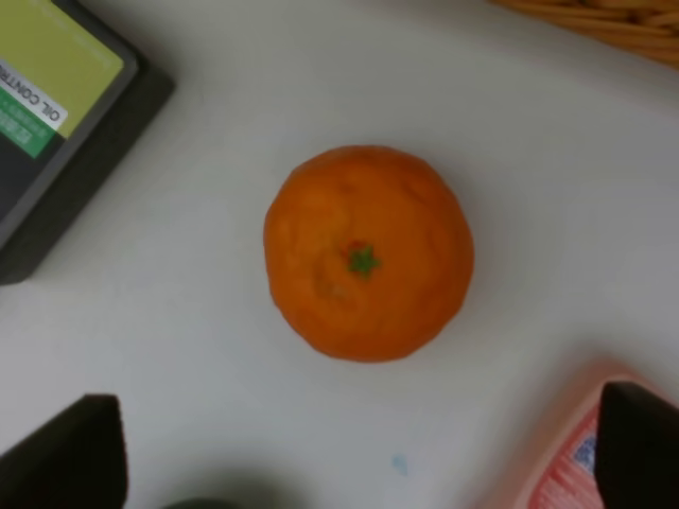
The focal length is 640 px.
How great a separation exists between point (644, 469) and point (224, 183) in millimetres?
178

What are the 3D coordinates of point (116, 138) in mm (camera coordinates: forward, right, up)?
(228, -79, 43)

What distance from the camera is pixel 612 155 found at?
229 mm

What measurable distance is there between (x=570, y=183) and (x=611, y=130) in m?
0.024

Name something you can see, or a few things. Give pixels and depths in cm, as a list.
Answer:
- orange (368, 253): 19.0 cm
- pump bottle (53, 118): 21.2 cm

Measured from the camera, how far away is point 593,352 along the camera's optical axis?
0.230 metres

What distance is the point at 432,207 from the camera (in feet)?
0.640

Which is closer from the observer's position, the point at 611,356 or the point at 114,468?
the point at 114,468

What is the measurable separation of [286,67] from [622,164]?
0.126 meters

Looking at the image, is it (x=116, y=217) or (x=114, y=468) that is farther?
(x=116, y=217)

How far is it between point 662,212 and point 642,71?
5.2cm

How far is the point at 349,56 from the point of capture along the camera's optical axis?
0.234 m

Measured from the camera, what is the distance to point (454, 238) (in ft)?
0.646

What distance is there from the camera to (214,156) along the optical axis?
0.242m

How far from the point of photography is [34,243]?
23.0 cm

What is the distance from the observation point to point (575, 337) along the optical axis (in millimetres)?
230

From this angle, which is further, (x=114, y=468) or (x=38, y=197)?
(x=38, y=197)

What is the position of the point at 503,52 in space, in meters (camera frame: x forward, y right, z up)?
(0.233, 0.060, 0.075)
